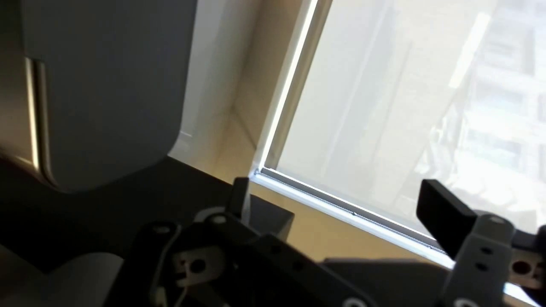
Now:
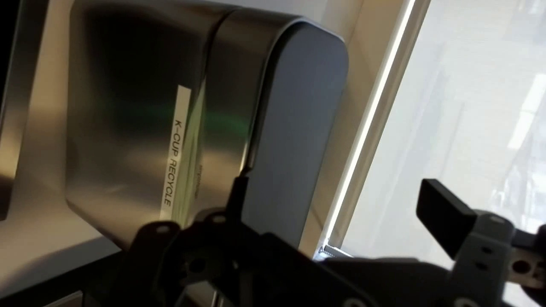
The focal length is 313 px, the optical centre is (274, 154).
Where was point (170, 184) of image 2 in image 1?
out of view
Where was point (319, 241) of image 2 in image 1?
[253, 162]
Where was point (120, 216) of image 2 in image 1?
out of view
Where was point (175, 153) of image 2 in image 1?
out of view
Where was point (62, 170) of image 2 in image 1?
out of view
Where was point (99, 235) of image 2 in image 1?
out of view
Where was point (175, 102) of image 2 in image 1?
out of view
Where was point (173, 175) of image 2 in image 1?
out of view
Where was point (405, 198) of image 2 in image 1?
[338, 114]
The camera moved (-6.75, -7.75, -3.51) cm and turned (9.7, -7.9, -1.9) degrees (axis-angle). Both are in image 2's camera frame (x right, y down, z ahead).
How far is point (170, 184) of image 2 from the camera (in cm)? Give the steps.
Match in image 1: out of view, so can't triangulate
Depth by eye ≈ 23.9 cm
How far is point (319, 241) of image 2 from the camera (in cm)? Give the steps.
Match in image 1: (253, 162)
Lens distortion: small
Without the rotation = (253, 162) rotated by (-9.7, 7.9, 1.9) degrees = (295, 216)
Disparity in y = 216 - 241 = -25 px
Pixels from centre = 216 - 154 = 62 px
Depth = (focal length · move down - pixels from centre · move ahead) / disparity = (313 · (-7.75) - 62 · (-3.51)) / (-25) = (-2425.75 - (-217.62)) / (-25) = -2208.13 / (-25) = 88.3 cm
